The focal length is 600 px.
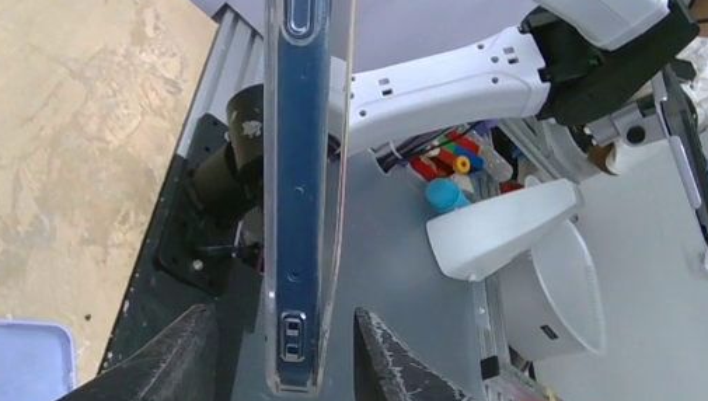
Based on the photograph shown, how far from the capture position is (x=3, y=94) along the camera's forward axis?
18.19 inches

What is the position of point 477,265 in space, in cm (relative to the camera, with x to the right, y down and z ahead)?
(17.4, 9.4, 87.0)

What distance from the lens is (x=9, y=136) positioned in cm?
44.9

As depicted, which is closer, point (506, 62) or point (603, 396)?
point (506, 62)

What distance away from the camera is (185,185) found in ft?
1.80

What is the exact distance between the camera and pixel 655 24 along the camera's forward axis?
1.474 feet

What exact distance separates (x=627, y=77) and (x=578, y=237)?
96.6 cm

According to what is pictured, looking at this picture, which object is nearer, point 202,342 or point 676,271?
point 202,342

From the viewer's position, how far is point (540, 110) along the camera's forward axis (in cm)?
51.6

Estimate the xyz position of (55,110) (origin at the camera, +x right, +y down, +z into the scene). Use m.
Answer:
(-0.252, -0.076, 0.493)

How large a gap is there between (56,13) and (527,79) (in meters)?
0.42

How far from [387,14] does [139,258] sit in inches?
17.48

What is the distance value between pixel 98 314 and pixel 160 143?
7.62 inches

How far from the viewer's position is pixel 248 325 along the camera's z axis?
54.2 cm

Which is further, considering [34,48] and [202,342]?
[34,48]

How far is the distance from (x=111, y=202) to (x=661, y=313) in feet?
8.69

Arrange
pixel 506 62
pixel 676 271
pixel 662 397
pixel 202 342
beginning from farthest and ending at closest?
pixel 676 271 > pixel 662 397 > pixel 506 62 > pixel 202 342

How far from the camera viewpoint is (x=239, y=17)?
30.41 inches

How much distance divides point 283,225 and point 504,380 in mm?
794

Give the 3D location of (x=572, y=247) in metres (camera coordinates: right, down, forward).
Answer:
(0.476, 0.104, 1.346)

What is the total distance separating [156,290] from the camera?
0.49m

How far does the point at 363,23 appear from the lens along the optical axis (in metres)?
0.77

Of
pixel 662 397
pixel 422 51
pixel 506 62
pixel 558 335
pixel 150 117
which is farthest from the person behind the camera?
pixel 662 397
